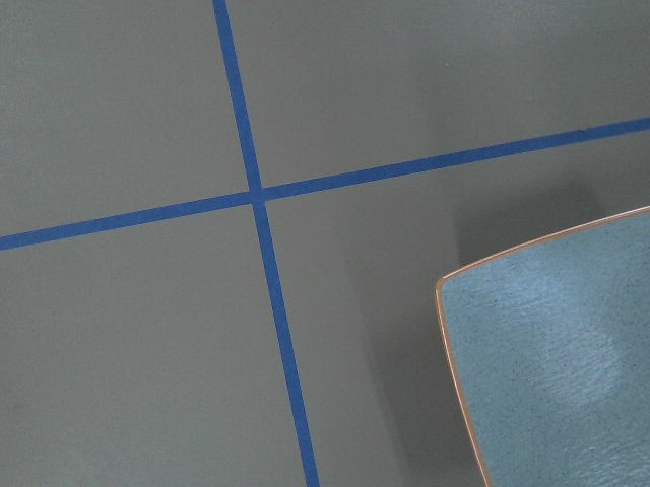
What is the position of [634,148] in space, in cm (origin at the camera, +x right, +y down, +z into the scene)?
(25.6, -8.0, 38.8)

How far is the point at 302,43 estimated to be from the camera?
37.3 cm

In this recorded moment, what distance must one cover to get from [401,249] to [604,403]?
182mm

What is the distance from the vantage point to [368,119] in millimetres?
376

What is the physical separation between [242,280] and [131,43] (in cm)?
20.4

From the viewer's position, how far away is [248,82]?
37.1cm

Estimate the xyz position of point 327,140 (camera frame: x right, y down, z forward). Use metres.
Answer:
(0.002, -0.083, 0.374)

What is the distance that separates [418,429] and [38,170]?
36.0 cm

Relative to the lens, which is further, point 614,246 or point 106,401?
point 106,401

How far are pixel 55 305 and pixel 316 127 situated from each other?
245 millimetres

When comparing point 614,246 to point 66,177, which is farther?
point 66,177

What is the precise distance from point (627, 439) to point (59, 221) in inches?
17.66

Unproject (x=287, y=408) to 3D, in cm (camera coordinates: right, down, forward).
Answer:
(-2.9, 12.9, 37.2)

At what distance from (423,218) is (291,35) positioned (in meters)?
0.18

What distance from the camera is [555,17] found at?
385 millimetres

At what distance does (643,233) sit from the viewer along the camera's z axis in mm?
330

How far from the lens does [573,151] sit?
0.39m

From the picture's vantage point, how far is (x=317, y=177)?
0.37 metres

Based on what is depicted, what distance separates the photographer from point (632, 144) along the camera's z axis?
1.274 ft

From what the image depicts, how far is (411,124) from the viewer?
1.240 ft
